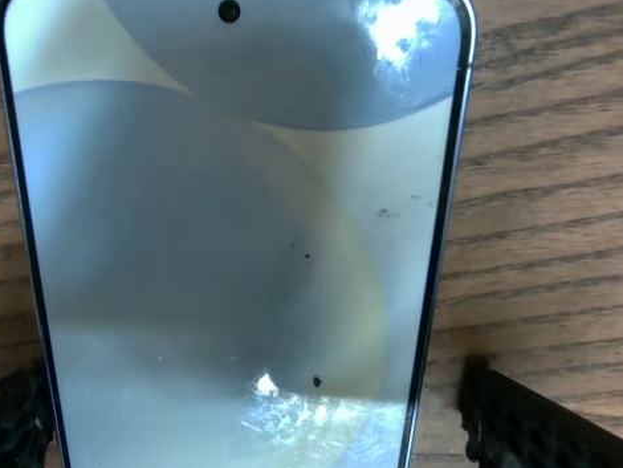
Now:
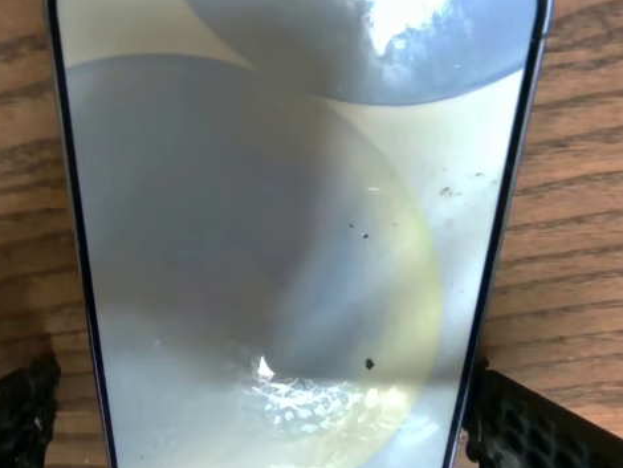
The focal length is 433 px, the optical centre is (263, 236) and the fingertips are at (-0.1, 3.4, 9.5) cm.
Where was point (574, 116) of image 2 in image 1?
[487, 134]
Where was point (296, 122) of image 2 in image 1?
[233, 145]
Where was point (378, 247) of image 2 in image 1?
[321, 266]
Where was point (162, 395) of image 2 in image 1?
[122, 410]
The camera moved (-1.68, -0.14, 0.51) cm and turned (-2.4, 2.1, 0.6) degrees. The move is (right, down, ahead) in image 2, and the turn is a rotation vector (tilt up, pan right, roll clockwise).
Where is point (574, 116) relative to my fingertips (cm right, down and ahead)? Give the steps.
In image 1: (487, 134)
Lens distortion: small
Corrected for the turn = (487, 134) rotated by (2.4, -2.1, -0.6) degrees = (468, 114)
Disparity in x = 468 - 574 = -106 px
Pixels from centre = 468 - 263 = 205 px
Depth = (focal length · move right - pixels from centre · move ahead) / disparity = (433 · (-1.68) - 205 · 0.51) / (-106) = (-727.44 - 104.55) / (-106) = -831.99 / (-106) = 7.8 cm
Right of the camera = (x - centre x) · depth / focal length = (574 - 263) · 7.8 / 433 = 5.6 cm
Down from the camera = (y - centre y) · depth / focal length = (116 - 236) · 7.8 / 433 = -2.2 cm
From the fingertips = (right, down, depth) - fingertips = (5.6, -2.2, 7.8) - (-0.1, 3.4, 9.5) = (5.7, -5.6, -1.7) cm
Would the fingertips close on that exact spot? no
